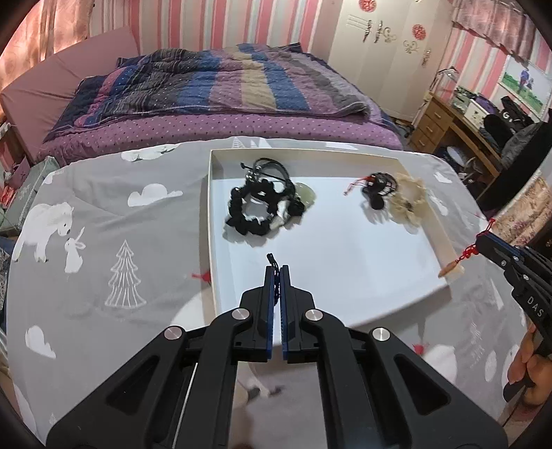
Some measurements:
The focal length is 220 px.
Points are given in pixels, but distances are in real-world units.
- Euclidean the spot at column 230, row 130–the spot at column 106, row 181: 711 mm
- distance between the spot at column 273, row 179 and the spot at column 268, row 163: 25 mm
- Euclidean the spot at column 364, row 110–the spot at column 307, row 221: 1042 mm
- the spot at column 230, row 130 z-depth: 864 mm
- closer to camera (the spot at column 364, row 110 vs the spot at column 273, row 179): the spot at column 273, row 179
- depth to the spot at column 307, row 221: 265 mm
- depth to the spot at column 382, row 209: 301 mm
